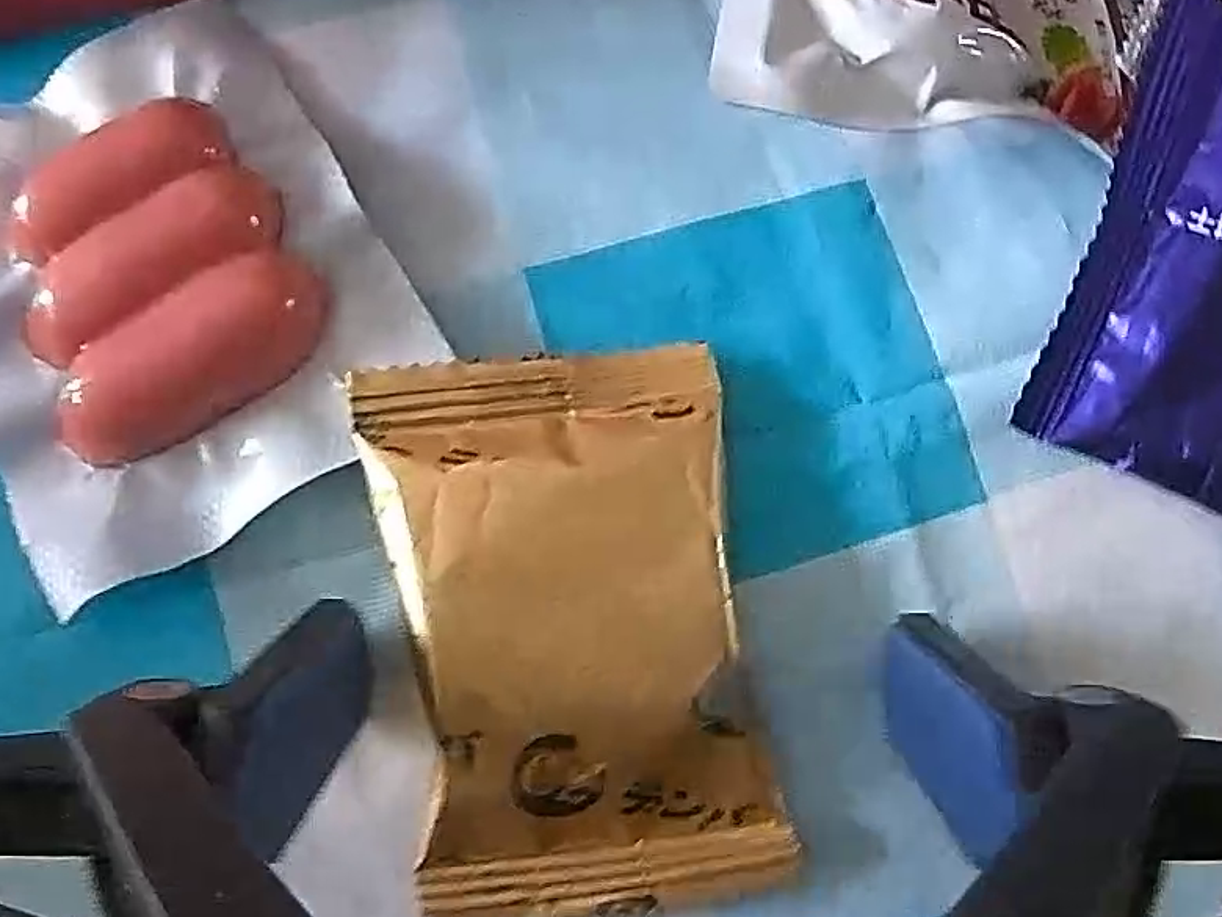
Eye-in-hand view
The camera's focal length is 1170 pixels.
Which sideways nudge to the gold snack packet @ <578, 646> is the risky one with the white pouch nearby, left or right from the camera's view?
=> Right
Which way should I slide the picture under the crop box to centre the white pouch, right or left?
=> Left
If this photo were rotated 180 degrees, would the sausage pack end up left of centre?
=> No
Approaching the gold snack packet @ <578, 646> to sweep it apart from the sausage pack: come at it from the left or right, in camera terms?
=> Left
